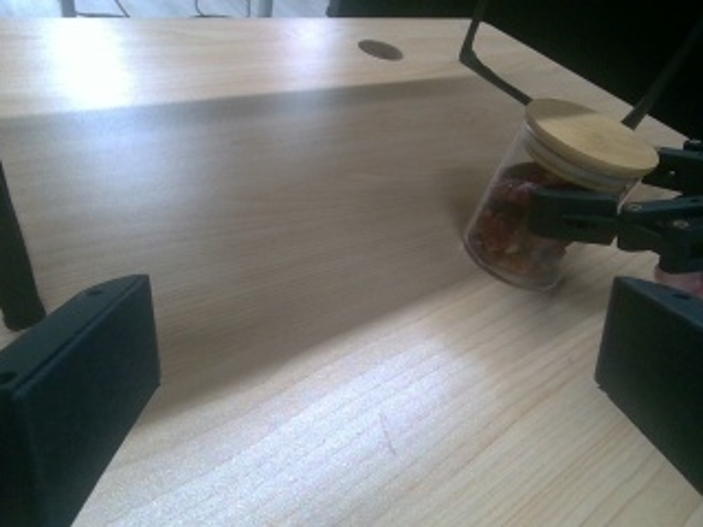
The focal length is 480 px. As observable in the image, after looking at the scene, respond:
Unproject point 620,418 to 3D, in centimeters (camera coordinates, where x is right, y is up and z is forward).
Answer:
(12.1, -7.0, 21.7)

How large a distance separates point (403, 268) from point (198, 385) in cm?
12.1

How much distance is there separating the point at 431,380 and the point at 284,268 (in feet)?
0.28

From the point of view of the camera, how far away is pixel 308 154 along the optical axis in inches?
12.15

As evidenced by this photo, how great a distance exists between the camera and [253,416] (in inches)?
6.94

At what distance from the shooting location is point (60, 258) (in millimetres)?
205

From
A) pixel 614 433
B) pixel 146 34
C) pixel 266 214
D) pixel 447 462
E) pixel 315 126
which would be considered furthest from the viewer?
pixel 146 34

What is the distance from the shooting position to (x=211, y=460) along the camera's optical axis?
161 millimetres

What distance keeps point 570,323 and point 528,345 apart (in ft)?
0.12

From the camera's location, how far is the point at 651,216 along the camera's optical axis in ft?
0.70

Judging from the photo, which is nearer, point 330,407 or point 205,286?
point 330,407

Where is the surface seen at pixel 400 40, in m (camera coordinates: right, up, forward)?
(0.052, 0.237, 0.507)

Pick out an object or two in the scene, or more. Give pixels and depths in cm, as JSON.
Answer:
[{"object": "desk", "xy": [288, 273], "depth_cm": 23.1}, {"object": "bamboo lid", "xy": [589, 137], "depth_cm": 22.1}, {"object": "jar", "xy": [506, 233], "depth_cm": 24.7}]

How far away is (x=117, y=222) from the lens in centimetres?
22.7

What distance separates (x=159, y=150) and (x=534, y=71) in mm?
439

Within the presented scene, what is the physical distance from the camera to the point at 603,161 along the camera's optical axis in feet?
0.68

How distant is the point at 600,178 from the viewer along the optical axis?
21.4cm

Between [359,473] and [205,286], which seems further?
[205,286]
